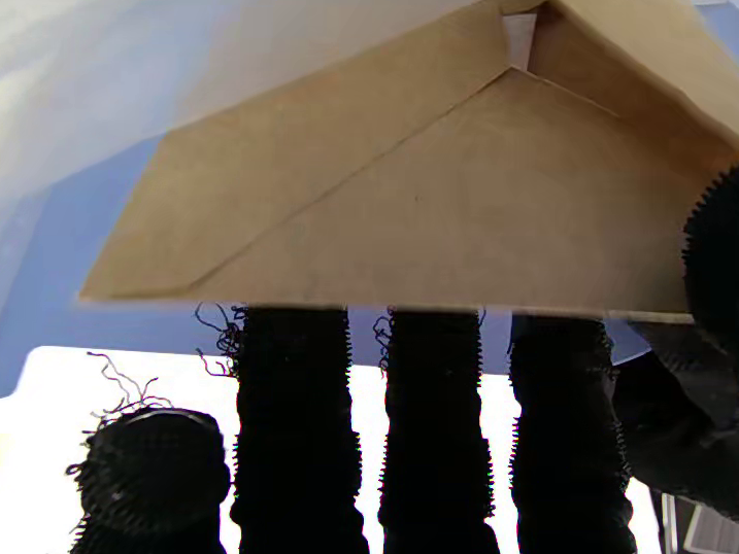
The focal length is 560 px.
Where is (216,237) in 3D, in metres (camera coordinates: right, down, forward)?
(-0.023, -0.006, 0.092)

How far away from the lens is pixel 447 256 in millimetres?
93

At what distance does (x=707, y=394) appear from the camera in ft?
0.513

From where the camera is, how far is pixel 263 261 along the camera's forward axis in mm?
91

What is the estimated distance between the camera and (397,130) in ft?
0.343

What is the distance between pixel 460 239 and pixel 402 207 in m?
0.011

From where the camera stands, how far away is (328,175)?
0.099m

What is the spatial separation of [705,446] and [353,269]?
0.444 ft

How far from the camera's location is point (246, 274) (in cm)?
9.0

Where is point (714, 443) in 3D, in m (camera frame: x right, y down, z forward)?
(0.104, 0.050, 0.158)

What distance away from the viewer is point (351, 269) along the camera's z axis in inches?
3.63

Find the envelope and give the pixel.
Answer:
[438, 208]

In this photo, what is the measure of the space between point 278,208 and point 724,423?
14.5cm

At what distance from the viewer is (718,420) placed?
15.6 centimetres
